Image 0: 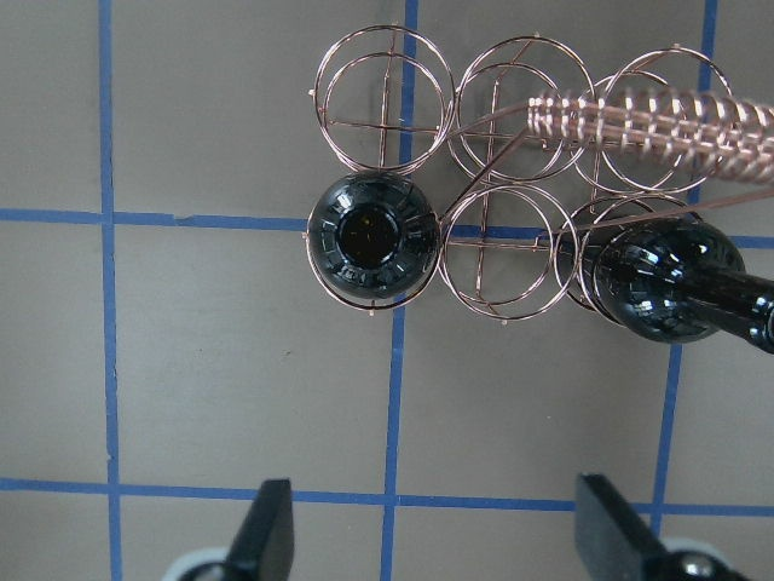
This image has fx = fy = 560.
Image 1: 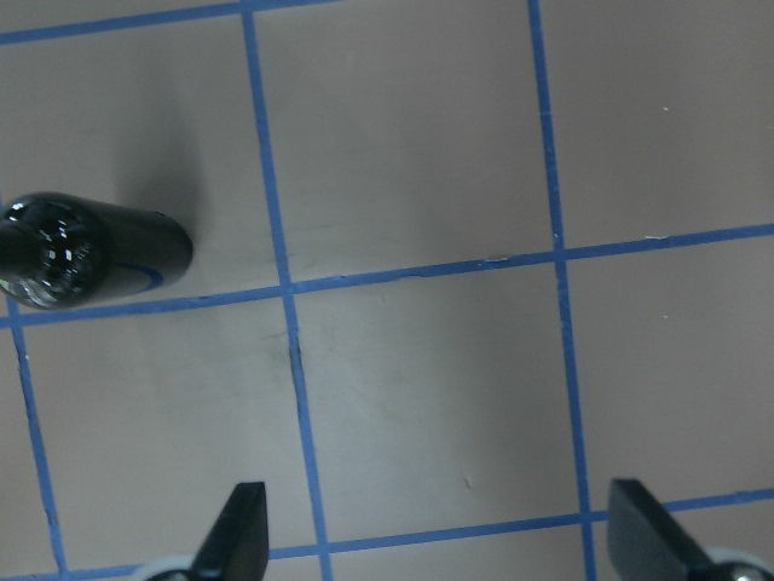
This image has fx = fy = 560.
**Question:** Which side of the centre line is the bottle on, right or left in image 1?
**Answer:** Left.

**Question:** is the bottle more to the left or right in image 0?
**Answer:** Right.

